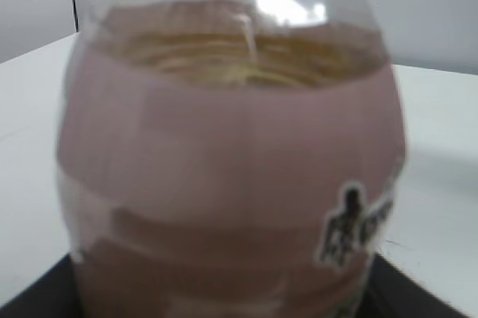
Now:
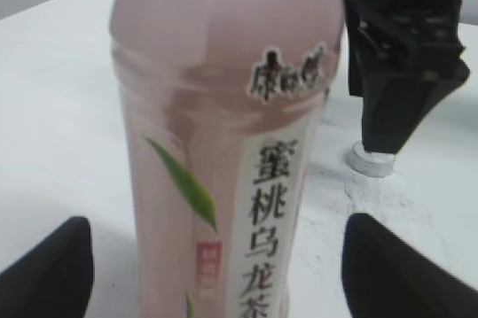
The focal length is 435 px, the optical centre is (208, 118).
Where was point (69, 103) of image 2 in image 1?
[37, 173]
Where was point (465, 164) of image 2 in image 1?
out of view
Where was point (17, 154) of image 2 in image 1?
out of view
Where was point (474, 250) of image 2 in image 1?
out of view
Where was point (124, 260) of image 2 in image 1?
out of view
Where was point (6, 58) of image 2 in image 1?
out of view
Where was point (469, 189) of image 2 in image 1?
out of view
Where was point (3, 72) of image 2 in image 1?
out of view
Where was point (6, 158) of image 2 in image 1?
out of view
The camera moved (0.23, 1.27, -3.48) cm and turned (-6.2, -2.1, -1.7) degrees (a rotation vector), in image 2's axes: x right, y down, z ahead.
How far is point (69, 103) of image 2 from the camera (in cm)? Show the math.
Same point in image 1: (37, 173)
Lens distortion: small
With the camera's turn undone = (37, 173) rotated by (6.2, 2.1, 1.7) degrees = (55, 120)
Shift in y = 120 - 103 = 17 px
Pixels from centre = 120 - 118 = 2 px
Depth = (focal length × move down - pixels from centre × move ahead) / shift = (435 × 1.27 - 2 × (-3.48)) / 17 = (552.45 - (-6.96)) / 17 = 559.41 / 17 = 32.9 cm
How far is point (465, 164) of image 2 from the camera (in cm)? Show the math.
Same point in image 1: out of view, so can't triangulate
Estimated depth ≈ 27.3 cm
